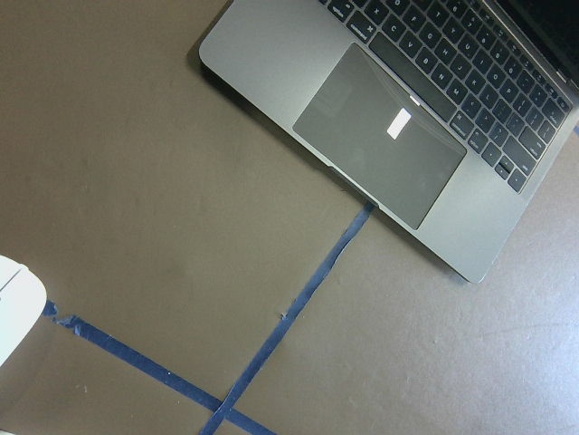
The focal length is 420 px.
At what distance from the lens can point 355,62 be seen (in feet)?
1.08

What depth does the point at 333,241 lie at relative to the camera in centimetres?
33.6

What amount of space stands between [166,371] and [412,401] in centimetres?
21.5

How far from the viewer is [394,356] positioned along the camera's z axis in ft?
1.19

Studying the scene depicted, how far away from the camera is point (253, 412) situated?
326 mm

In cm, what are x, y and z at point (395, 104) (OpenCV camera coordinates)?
(8.6, -9.4, 34.2)

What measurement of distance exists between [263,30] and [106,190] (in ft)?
0.52

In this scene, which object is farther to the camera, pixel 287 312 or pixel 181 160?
pixel 287 312

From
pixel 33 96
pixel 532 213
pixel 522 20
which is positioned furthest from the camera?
pixel 532 213

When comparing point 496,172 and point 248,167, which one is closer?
point 248,167

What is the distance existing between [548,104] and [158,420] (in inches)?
16.77

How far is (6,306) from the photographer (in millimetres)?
252

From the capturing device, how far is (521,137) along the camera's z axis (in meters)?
0.38

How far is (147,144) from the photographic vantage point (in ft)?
0.94

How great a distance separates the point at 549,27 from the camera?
36.5 centimetres

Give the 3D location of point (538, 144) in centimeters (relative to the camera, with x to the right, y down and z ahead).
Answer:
(23.0, -7.0, 38.8)

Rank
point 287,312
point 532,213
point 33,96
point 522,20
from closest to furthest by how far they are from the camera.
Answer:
1. point 33,96
2. point 287,312
3. point 522,20
4. point 532,213

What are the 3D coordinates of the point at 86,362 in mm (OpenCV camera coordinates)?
(-138, 96, 286)

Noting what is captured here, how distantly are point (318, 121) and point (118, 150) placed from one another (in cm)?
14.6

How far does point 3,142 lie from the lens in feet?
0.86

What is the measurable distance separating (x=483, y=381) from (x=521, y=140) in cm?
22.6

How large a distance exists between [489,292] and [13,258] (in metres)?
0.38

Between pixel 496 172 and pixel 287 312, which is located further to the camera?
pixel 496 172
